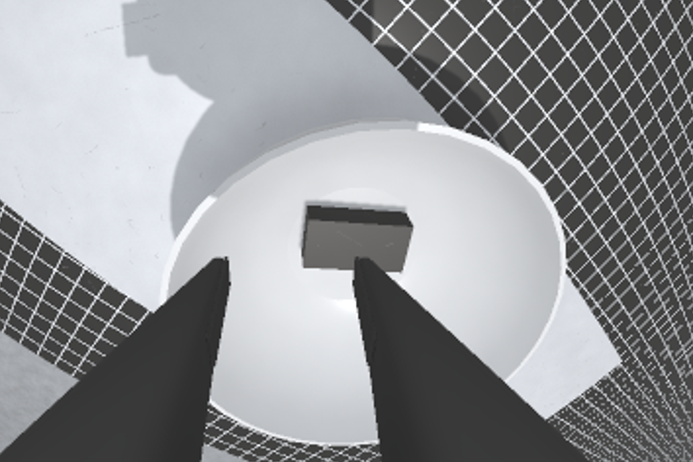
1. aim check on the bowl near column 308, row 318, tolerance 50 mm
no
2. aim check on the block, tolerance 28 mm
no
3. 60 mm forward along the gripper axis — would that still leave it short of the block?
yes
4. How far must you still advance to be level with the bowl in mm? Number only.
115
